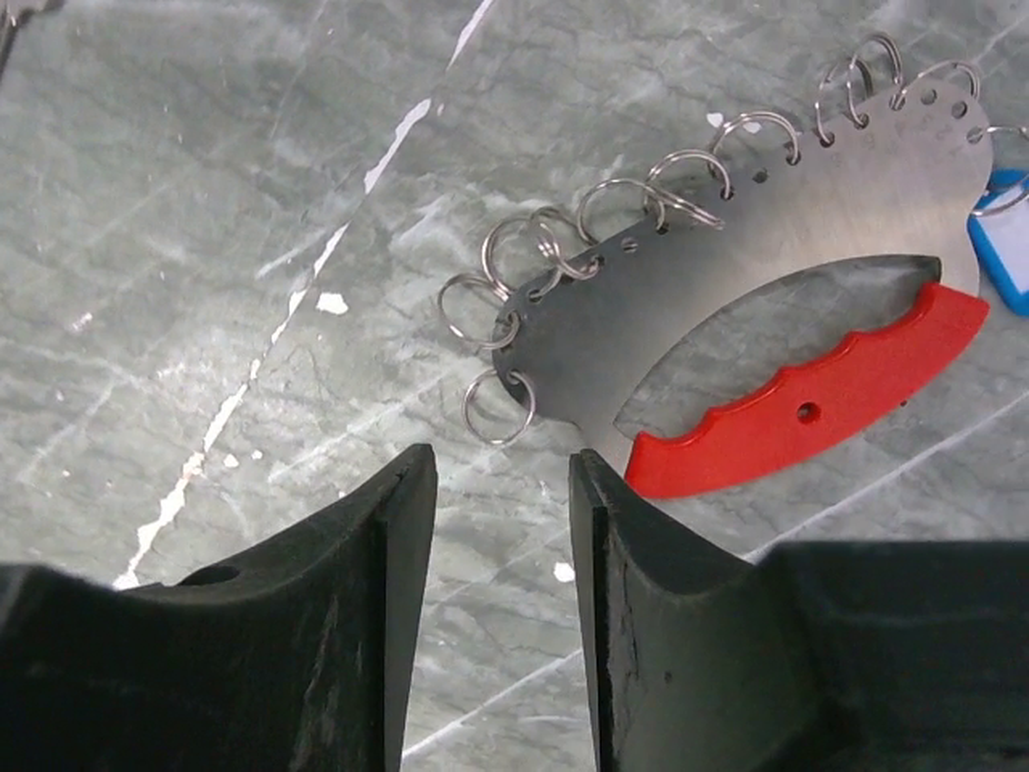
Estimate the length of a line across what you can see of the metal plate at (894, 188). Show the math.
True span: about 15.2 cm
Opposite edges: (518, 399), (991, 162)
Span in the image = sqrt((991 - 518)^2 + (399 - 162)^2) = 529 px
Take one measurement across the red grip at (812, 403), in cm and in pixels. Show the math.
True span: about 2.7 cm
Opposite edges: (794, 367), (833, 443)
Span in the image = sqrt((833 - 794)^2 + (443 - 367)^2) = 85 px
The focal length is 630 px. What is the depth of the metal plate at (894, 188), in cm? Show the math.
Distance = focal length * true span / span in the image = 630 * 15.2 / 529 = 18.1 cm
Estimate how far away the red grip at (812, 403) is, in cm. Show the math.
Distance = focal length * true span / span in the image = 630 * 2.7 / 85 = 20.0 cm
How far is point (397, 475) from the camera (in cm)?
12.0
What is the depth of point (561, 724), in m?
0.220
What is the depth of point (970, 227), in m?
0.183
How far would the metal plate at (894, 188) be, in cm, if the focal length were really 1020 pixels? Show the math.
Distance = focal length * true span / span in the image = 1020 * 15.2 / 529 = 29.3 cm
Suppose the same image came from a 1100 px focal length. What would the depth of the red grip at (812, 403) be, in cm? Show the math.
Distance = focal length * true span / span in the image = 1100 * 2.7 / 85 = 34.9 cm
